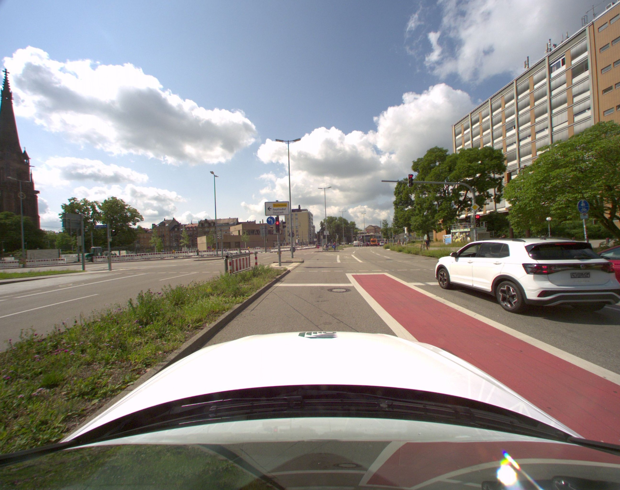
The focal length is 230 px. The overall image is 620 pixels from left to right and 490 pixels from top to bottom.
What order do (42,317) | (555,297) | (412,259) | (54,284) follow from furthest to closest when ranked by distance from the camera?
(412,259), (54,284), (42,317), (555,297)

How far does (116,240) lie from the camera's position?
256ft

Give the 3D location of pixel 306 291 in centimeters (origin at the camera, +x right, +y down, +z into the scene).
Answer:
(-24, 152, 748)

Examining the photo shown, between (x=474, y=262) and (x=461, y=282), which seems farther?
(x=461, y=282)

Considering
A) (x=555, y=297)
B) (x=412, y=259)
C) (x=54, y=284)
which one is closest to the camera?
(x=555, y=297)

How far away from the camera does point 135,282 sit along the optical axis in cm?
1014

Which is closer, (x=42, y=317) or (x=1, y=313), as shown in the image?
(x=42, y=317)

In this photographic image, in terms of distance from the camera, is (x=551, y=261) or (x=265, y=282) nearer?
(x=551, y=261)

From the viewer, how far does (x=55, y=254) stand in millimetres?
43510

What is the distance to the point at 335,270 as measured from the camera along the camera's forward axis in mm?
13150

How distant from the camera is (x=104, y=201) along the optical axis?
250 feet

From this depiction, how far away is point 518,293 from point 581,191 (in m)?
13.8

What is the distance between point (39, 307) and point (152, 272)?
870cm

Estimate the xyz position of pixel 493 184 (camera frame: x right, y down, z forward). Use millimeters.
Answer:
(31340, -10282, 40537)

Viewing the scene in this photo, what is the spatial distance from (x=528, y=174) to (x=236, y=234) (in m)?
61.1

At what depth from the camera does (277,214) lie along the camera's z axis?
1627 centimetres

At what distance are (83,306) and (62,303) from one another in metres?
1.30

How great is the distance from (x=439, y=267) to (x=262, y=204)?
1187cm

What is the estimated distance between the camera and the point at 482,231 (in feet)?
113

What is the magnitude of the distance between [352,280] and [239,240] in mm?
56121

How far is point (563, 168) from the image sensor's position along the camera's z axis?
13232 millimetres

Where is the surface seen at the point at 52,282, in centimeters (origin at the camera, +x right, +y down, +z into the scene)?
(-1299, 189, 1149)

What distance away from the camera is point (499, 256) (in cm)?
537
